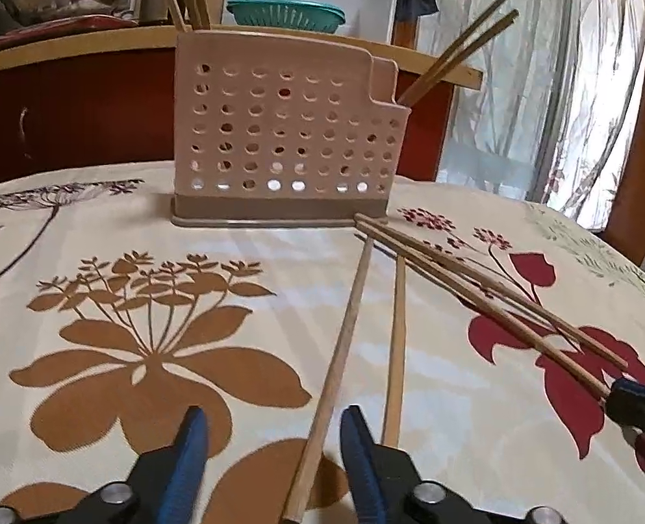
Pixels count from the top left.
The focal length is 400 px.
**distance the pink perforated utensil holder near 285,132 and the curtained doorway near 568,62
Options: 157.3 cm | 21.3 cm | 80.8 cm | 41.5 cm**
157.3 cm

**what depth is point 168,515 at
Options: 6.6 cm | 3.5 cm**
6.6 cm

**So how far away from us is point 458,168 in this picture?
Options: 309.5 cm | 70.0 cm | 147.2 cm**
147.2 cm

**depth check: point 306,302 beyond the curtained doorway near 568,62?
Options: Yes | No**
No

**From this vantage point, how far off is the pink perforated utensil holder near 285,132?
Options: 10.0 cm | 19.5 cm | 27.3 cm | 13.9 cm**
27.3 cm

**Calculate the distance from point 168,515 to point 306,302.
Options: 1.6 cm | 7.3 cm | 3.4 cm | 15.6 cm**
15.6 cm

